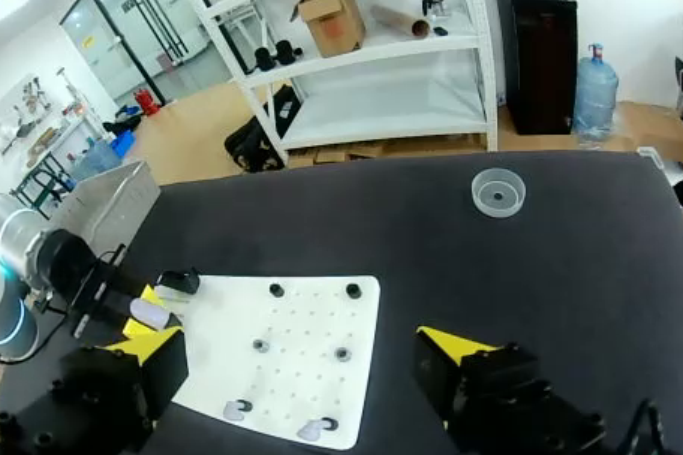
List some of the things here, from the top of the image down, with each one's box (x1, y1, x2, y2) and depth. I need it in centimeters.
1. brown cardboard tube: [370, 4, 430, 39], 104.0 cm
2. white metal shelf: [246, 15, 479, 88], 112.5 cm
3. white metal shelf: [283, 79, 488, 150], 151.3 cm
4. black backpack: [225, 85, 301, 172], 179.9 cm
5. cardboard box: [315, 145, 347, 165], 166.5 cm
6. cardboard box: [288, 148, 318, 169], 176.6 cm
7. clear round container: [472, 168, 526, 219], 30.1 cm
8. white perforated board: [165, 275, 380, 451], 26.6 cm

